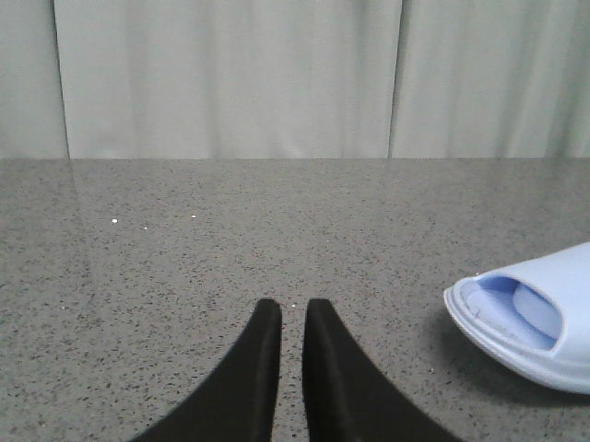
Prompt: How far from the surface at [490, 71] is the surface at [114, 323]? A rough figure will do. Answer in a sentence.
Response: It comes to 601 millimeters.

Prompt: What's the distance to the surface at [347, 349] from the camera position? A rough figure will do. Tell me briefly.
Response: Depth: 88 millimeters.

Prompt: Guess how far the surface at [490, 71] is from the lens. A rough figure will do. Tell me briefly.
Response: About 659 millimeters from the camera.

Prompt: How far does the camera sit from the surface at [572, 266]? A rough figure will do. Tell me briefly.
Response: Maybe 288 millimeters.

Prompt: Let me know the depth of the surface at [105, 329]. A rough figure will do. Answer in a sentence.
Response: It's 289 millimeters away.

